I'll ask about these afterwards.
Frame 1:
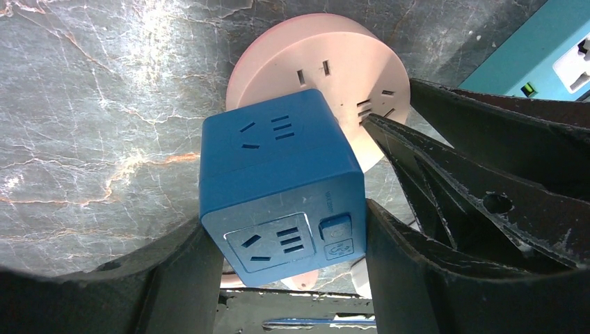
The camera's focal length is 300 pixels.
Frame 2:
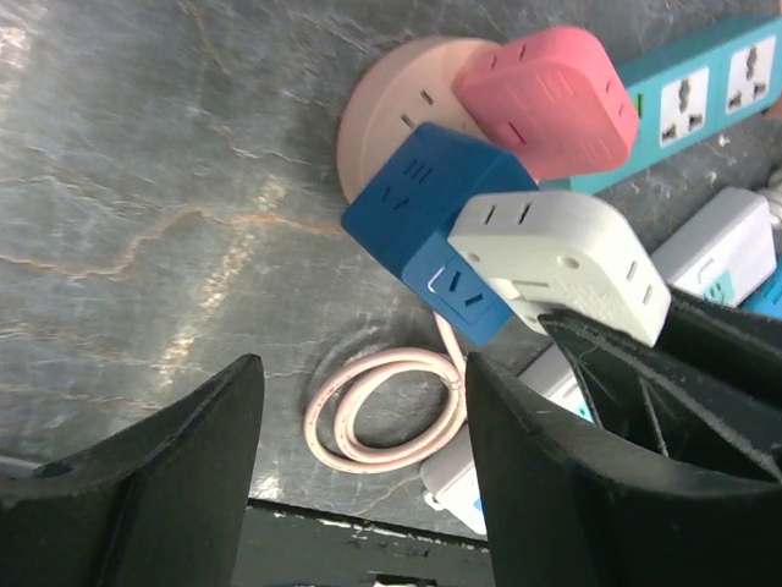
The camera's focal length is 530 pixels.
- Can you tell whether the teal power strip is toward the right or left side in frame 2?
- right
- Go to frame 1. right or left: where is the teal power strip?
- right
